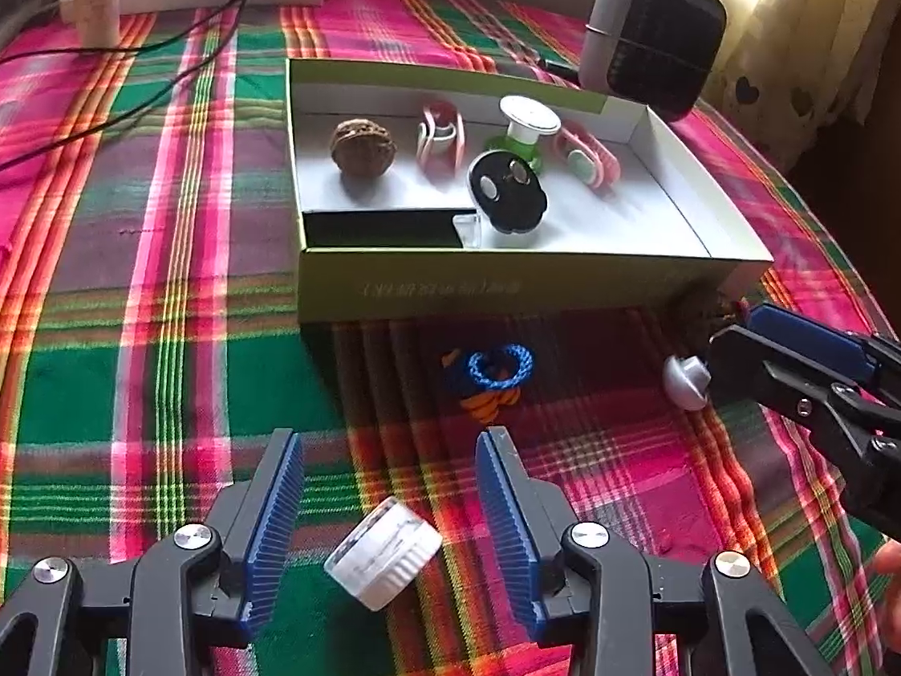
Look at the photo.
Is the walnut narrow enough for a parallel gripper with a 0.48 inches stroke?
no

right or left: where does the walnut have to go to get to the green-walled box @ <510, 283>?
right

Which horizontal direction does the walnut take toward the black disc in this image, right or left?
right

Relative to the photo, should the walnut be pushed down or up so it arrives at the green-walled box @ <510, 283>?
down

